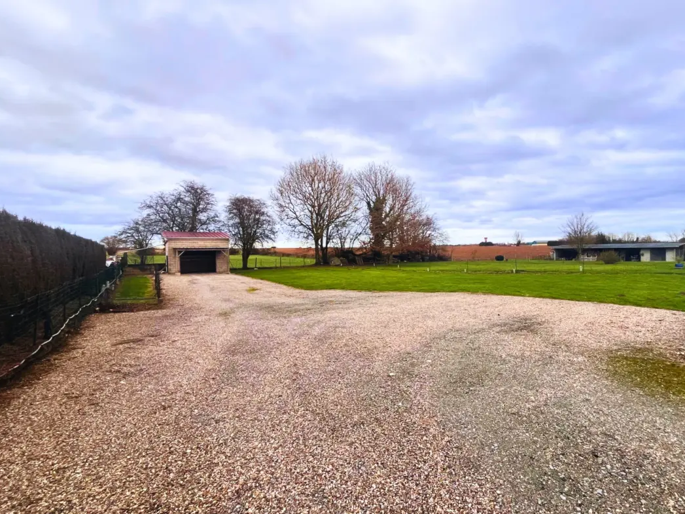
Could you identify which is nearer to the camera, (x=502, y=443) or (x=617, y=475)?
(x=617, y=475)

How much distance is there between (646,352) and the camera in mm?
5625

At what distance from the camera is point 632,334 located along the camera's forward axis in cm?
679

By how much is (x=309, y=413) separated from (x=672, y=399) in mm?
4030

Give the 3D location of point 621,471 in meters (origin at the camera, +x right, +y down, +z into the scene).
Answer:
(2.10, 1.61, 2.59)

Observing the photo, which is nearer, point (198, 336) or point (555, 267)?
point (198, 336)

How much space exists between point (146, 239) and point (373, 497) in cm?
4346

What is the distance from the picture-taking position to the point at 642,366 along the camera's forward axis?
4.97 meters

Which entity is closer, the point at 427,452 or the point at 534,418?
the point at 427,452

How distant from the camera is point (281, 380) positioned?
4733 mm

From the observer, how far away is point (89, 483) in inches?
105

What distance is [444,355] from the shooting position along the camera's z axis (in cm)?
565

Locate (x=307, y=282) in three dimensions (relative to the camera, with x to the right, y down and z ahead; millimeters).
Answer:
(-1988, 1464, 20447)

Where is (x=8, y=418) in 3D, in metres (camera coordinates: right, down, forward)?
(-3.40, 1.65, 3.78)

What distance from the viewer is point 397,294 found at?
1416 centimetres

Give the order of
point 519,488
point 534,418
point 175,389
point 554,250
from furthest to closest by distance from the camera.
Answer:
point 554,250
point 175,389
point 534,418
point 519,488

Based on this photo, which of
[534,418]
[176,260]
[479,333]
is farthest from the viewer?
[176,260]

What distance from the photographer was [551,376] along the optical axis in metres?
4.64

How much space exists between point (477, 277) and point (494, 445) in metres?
19.8

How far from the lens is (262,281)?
2245 centimetres

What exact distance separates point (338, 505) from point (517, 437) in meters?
1.77

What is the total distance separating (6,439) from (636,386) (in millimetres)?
6693

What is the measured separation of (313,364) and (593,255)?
193ft
